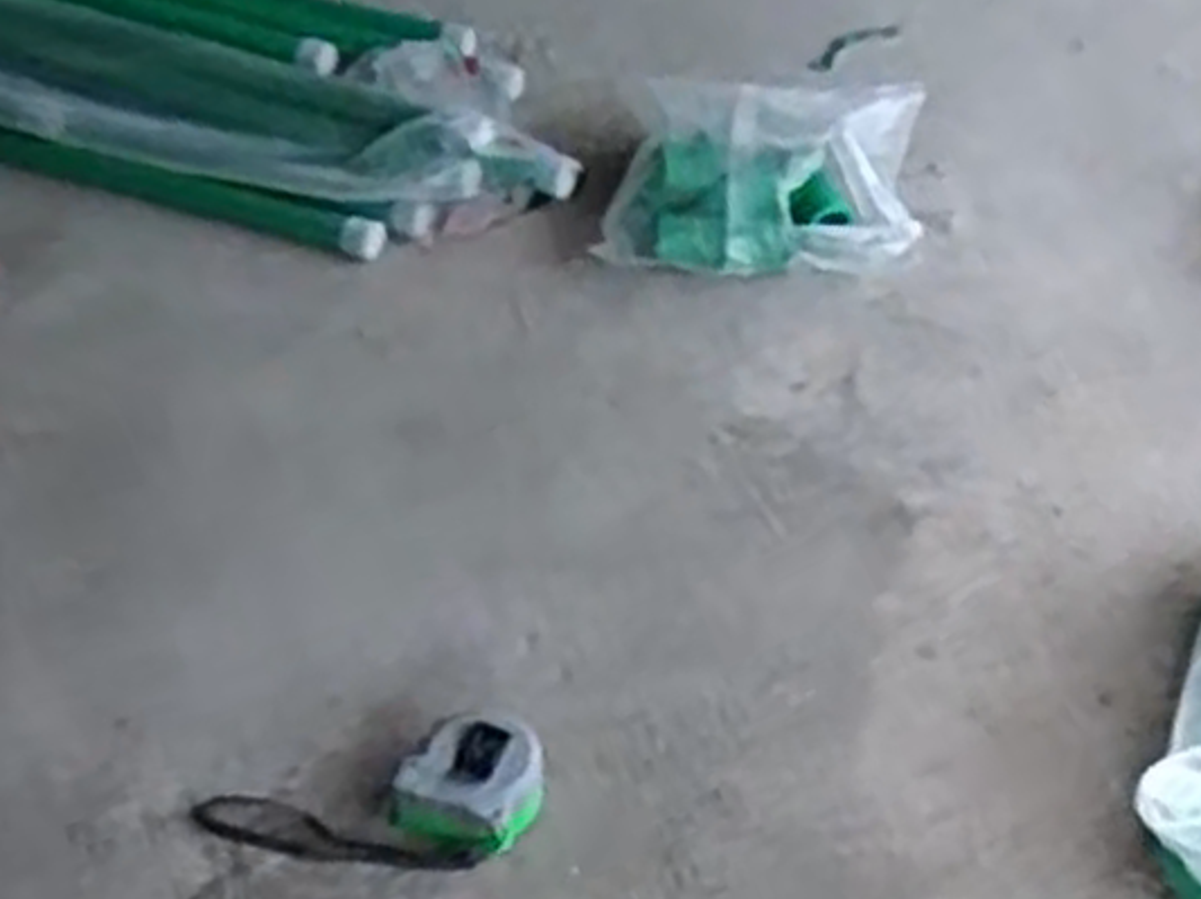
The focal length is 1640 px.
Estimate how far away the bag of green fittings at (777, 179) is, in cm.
119.5
